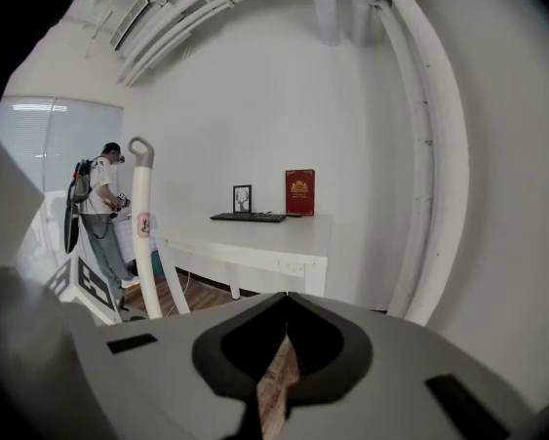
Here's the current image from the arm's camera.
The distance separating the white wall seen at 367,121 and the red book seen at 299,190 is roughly 57.2 centimeters.
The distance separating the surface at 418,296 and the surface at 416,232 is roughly 22.8 centimeters.
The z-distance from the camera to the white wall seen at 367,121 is 65.1 centimeters.
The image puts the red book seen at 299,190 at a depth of 84.6 centimeters.
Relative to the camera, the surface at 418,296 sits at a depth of 31.4 centimeters.
